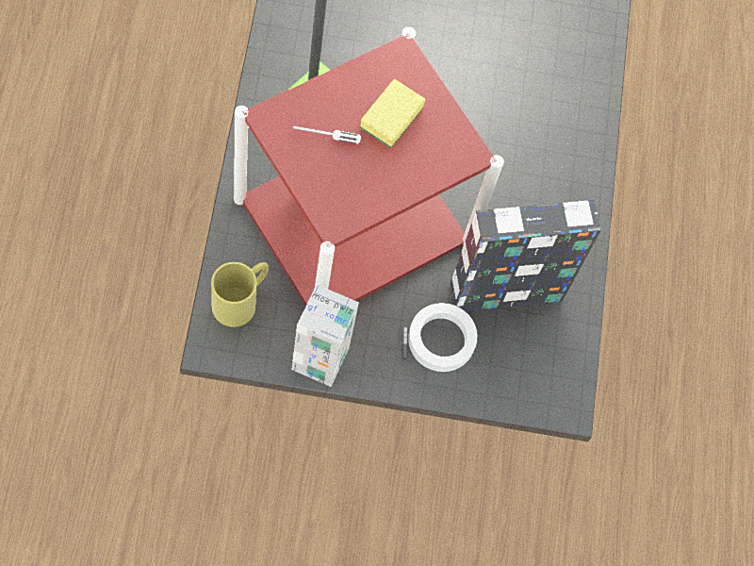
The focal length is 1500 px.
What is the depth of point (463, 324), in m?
2.435
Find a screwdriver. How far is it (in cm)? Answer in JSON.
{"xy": [337, 135], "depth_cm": 222.2}
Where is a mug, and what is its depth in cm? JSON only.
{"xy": [236, 292], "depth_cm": 244.1}
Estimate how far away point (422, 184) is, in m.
2.219
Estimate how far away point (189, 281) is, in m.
3.396
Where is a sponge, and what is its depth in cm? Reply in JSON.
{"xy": [392, 113], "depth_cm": 222.9}
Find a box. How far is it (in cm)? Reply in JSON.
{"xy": [323, 335], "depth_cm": 221.6}
